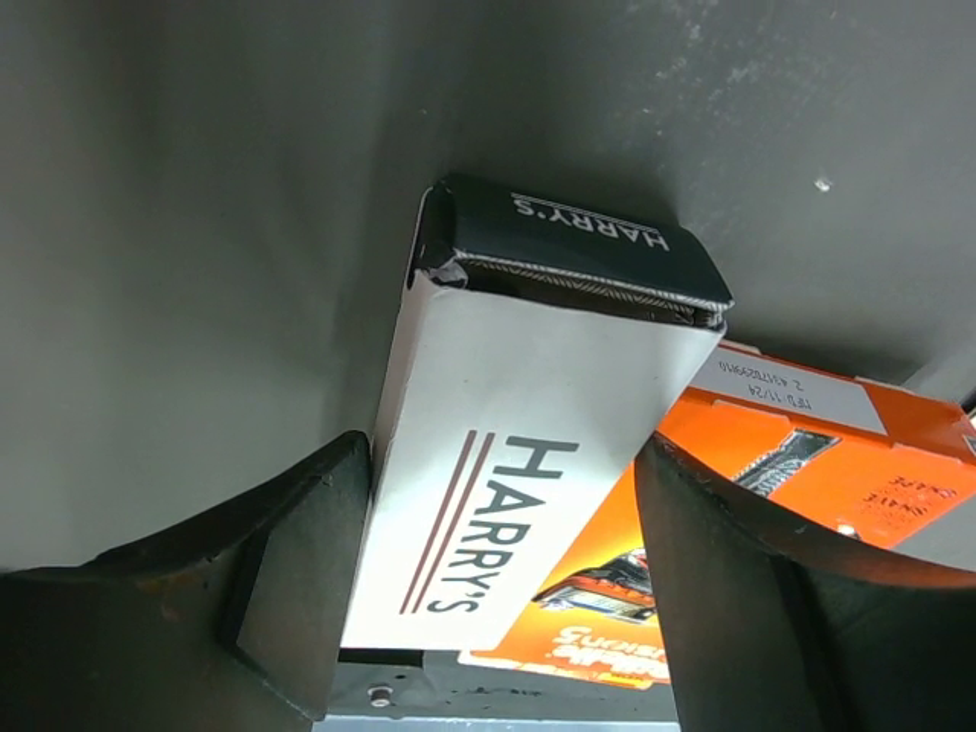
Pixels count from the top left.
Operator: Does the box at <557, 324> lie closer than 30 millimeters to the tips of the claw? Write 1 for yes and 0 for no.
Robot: 0
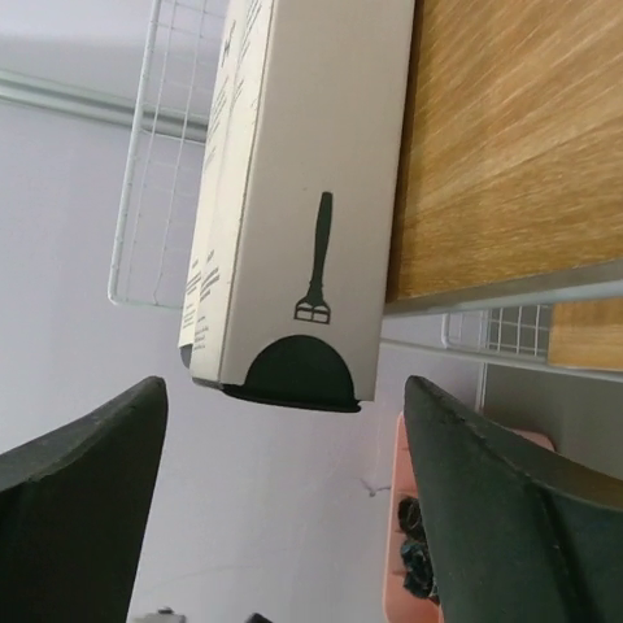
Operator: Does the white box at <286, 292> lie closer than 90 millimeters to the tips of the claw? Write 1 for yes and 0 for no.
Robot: 1
